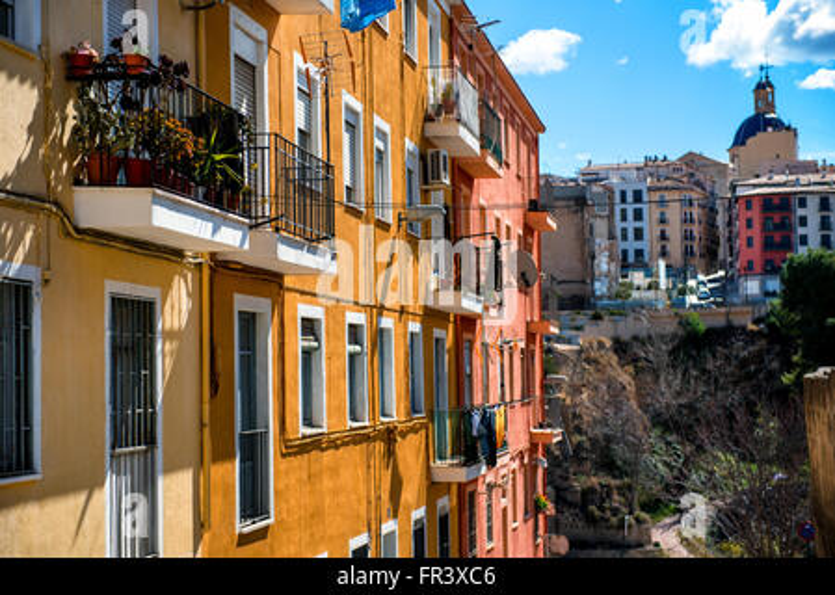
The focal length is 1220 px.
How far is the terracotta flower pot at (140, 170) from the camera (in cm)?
982.8
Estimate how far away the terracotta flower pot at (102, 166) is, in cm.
984.4
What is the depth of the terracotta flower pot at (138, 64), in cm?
985.9
